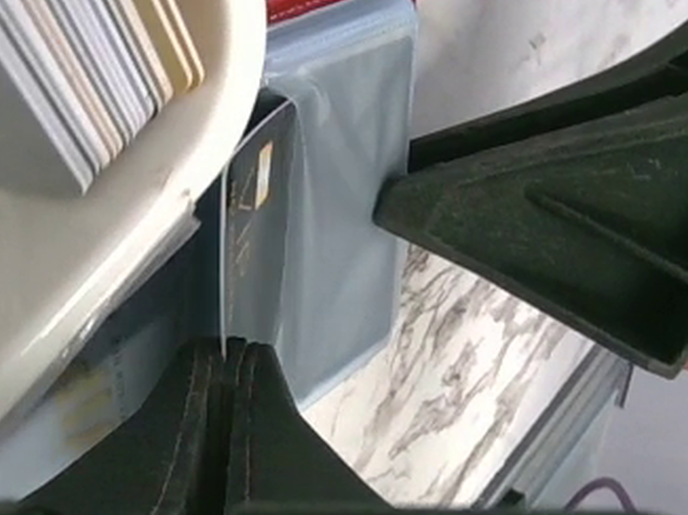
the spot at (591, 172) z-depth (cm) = 20
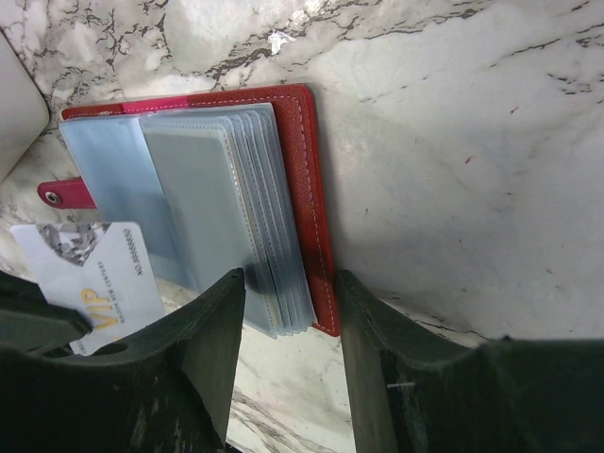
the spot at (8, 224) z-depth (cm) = 36
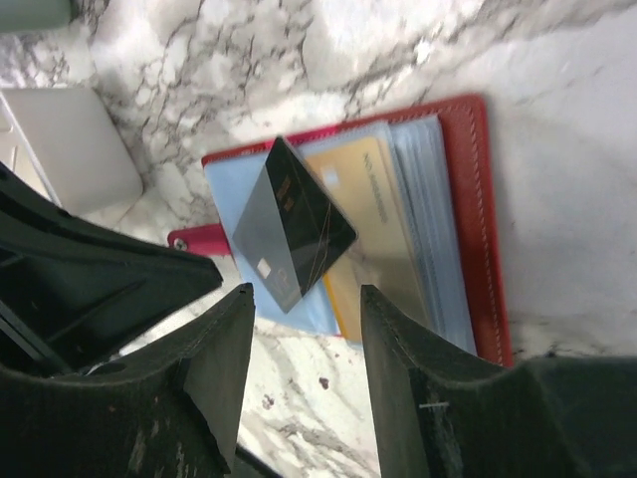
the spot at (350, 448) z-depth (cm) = 25
